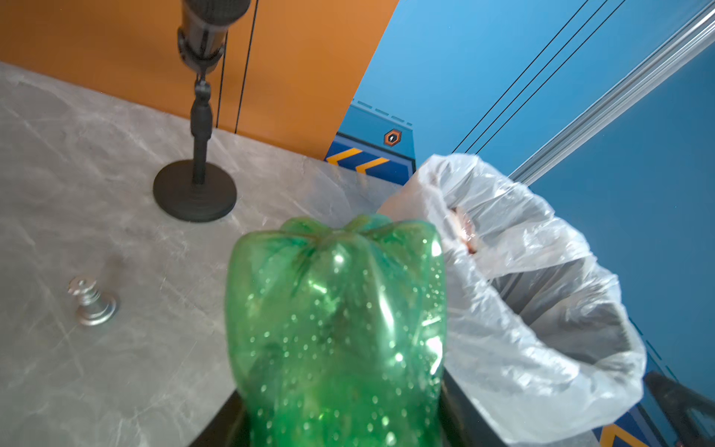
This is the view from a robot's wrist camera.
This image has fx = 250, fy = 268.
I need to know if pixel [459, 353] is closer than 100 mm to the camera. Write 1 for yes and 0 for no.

0

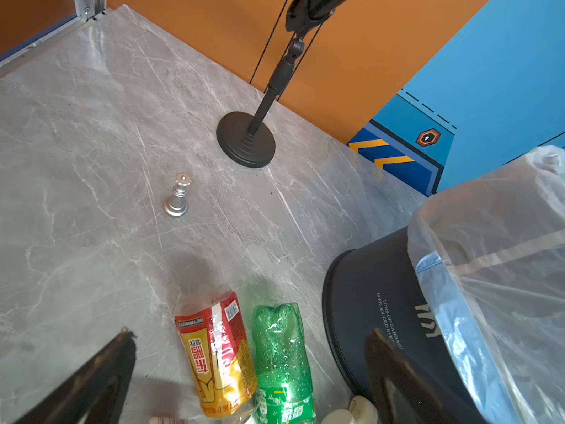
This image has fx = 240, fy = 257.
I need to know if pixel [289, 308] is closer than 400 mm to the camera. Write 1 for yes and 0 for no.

1

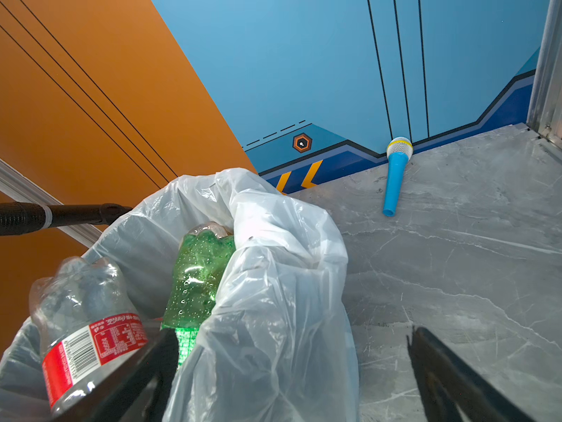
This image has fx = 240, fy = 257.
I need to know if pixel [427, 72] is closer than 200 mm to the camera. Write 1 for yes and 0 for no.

0

